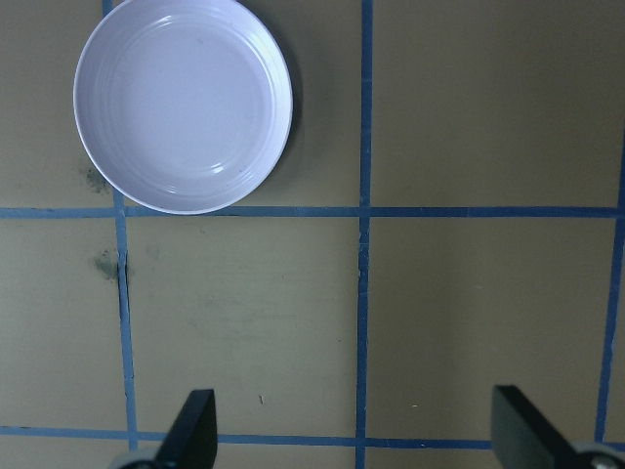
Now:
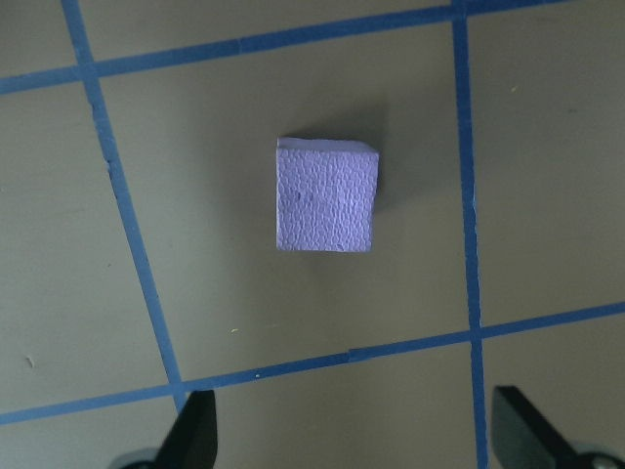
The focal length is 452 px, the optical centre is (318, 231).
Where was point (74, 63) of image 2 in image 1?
[357, 205]
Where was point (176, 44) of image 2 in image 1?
[426, 204]
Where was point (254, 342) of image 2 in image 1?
[426, 418]
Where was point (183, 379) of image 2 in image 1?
[366, 436]
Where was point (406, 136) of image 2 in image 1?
[570, 288]
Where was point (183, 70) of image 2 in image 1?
[426, 221]
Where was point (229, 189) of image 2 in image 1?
[437, 303]
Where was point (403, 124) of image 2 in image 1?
[570, 280]
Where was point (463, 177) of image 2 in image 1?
[607, 324]
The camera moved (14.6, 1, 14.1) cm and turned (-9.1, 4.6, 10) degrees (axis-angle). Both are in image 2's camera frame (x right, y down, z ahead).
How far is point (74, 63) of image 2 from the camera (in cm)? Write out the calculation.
Same point in image 1: (357, 205)
Lens distortion: small
Corrected for the turn = (357, 205) rotated by (9.1, -4.6, -10) degrees = (310, 129)
Disparity in x = 310 - 74 = 236 px
Pixels from centre = 310 - 318 = -8 px
Depth = (focal length · move right - pixels from centre · move ahead) / disparity = (452 · 14.6 - (-8) · 14.1) / 236 = (6599.2 - (-112.8)) / 236 = 6712 / 236 = 28.4 cm
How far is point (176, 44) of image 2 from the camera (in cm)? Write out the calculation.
Same point in image 1: (426, 204)
Lens distortion: small
Corrected for the turn = (426, 204) rotated by (9.1, -4.6, -10) degrees = (378, 116)
Disparity in x = 378 - 176 = 202 px
Pixels from centre = 378 - 318 = 60 px
Depth = (focal length · move right - pixels from centre · move ahead) / disparity = (452 · 14.6 - 60 · 14.1) / 202 = (6599.2 - 846) / 202 = 5753.2 / 202 = 28.5 cm
